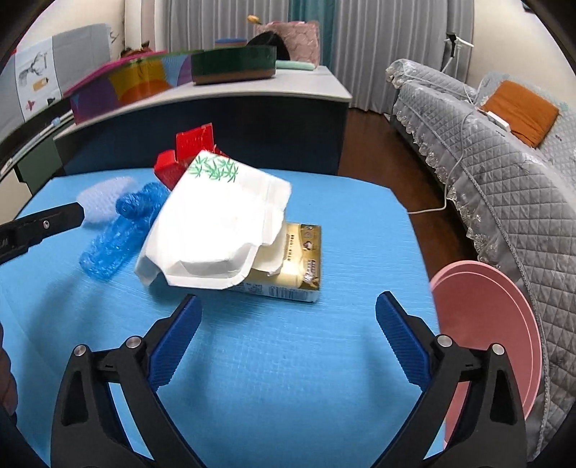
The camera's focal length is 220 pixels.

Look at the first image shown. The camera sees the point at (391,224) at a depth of 8.2 inches.
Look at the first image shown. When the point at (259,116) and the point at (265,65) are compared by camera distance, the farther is the point at (265,65).
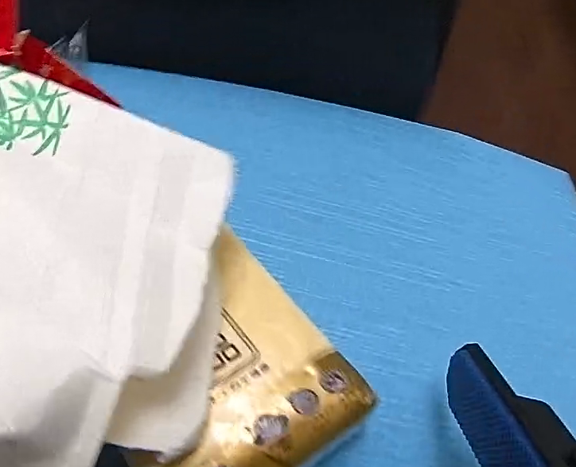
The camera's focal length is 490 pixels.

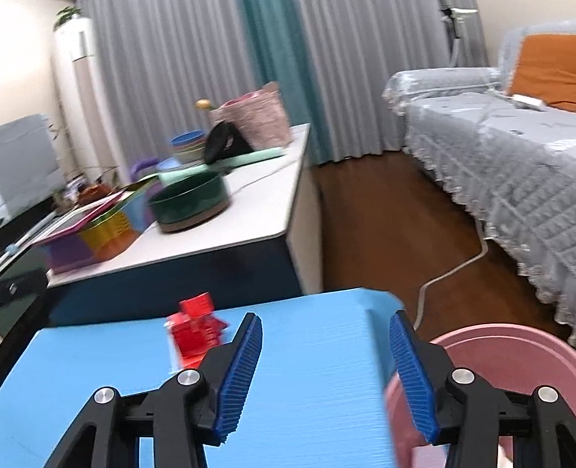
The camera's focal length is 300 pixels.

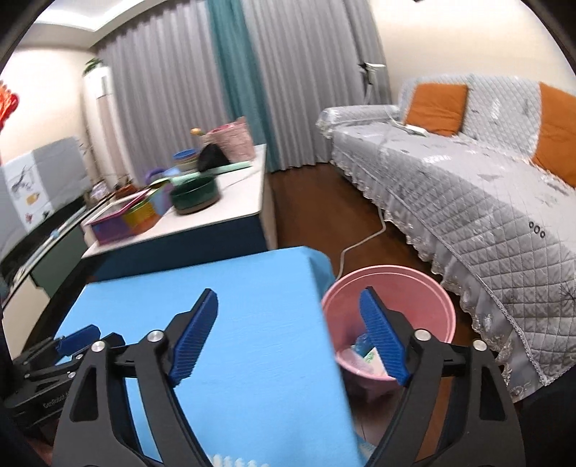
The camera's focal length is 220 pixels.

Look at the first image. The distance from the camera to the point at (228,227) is 4.7 inches.
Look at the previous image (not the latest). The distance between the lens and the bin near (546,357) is 9.3 inches.
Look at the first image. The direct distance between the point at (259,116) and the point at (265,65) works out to 5.4 inches.
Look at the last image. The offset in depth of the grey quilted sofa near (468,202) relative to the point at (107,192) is -41.7 inches.
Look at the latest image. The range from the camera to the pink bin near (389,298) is 17.5 inches.
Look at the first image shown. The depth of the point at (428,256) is 23.3 inches.
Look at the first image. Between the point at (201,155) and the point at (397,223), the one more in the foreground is the point at (201,155).
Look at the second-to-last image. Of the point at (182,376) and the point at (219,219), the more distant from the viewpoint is the point at (219,219).
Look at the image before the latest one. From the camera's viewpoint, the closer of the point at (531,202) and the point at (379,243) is the point at (531,202).
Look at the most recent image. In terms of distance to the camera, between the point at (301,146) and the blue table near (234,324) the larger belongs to the point at (301,146).
